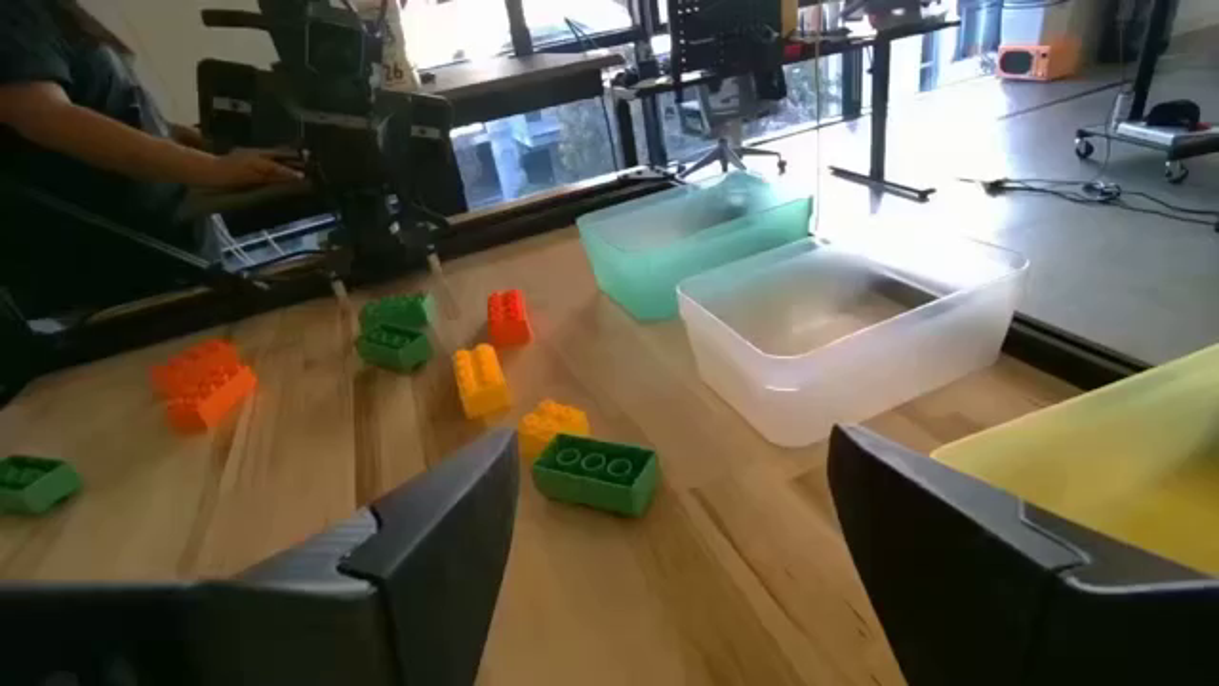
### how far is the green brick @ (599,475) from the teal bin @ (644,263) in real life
Somewhere around 0.205 m.

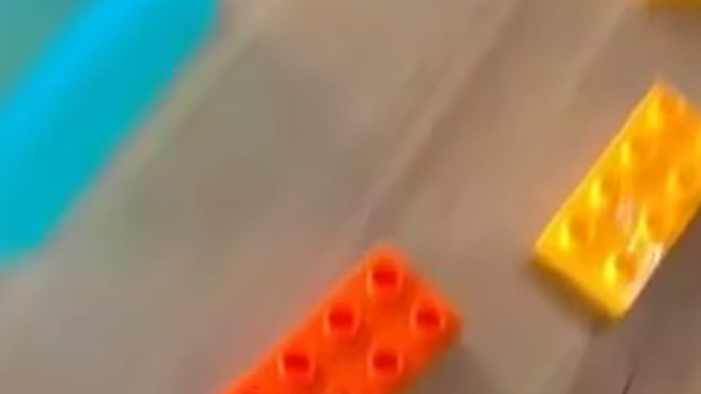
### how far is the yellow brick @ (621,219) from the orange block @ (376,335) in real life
Somewhere around 0.077 m.

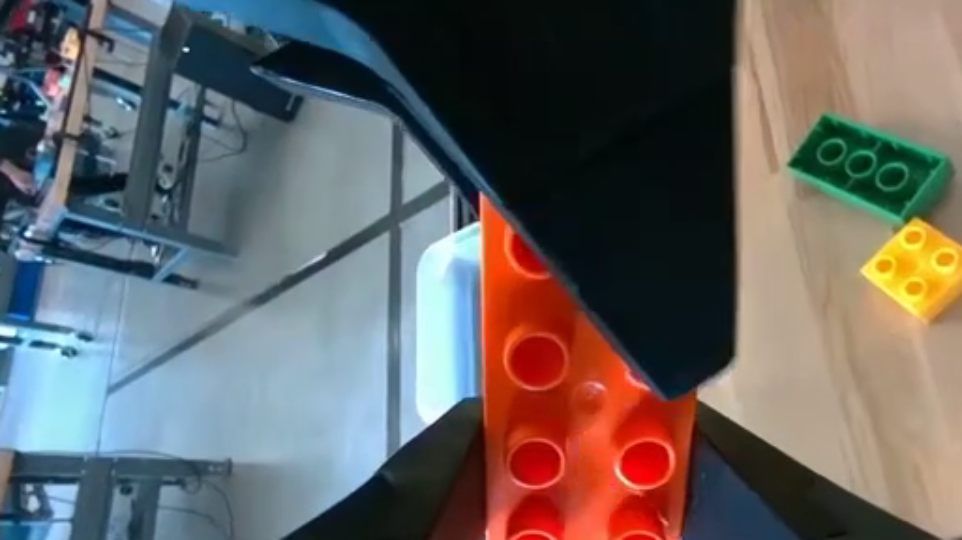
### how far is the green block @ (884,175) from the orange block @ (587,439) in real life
Somewhere around 0.262 m.

